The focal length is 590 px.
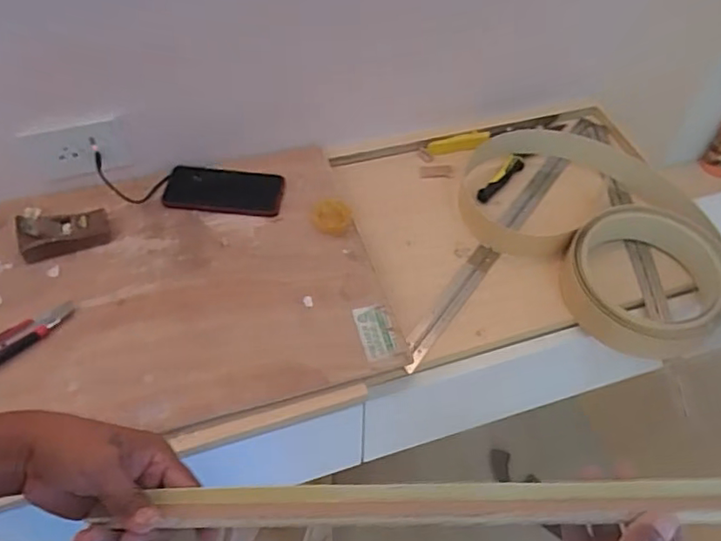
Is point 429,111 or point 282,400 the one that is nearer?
point 282,400

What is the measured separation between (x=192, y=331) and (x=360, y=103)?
0.381m

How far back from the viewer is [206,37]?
66.6 centimetres

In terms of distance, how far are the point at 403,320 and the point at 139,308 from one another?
1.069 feet

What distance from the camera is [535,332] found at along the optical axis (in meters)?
0.749

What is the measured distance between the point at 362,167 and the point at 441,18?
0.276 m

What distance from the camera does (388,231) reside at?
833 mm

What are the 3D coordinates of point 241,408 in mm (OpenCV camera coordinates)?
(-129, 151, 645)

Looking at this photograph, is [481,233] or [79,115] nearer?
[79,115]

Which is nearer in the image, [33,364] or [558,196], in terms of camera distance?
[33,364]

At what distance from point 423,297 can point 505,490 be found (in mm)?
414

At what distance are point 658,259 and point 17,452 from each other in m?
0.773

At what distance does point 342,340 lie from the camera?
69.7cm

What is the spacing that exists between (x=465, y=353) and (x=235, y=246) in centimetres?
32.6

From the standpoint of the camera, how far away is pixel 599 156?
34.43 inches

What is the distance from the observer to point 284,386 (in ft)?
2.145

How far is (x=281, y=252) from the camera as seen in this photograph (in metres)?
0.776

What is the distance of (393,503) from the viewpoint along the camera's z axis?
0.409m

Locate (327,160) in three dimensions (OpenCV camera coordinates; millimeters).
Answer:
(-47, -161, 895)

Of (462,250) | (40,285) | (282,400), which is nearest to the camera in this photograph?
(282,400)

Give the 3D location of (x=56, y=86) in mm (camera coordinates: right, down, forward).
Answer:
(-346, -207, 710)

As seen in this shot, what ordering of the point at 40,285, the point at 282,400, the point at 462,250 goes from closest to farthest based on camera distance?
the point at 282,400
the point at 40,285
the point at 462,250

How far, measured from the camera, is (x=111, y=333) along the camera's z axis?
2.281 ft
